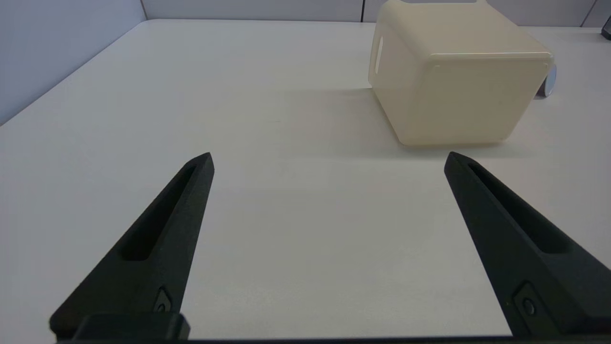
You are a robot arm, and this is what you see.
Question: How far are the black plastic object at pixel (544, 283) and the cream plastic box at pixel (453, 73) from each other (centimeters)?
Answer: 20.6cm

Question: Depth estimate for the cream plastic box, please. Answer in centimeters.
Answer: 23.8cm

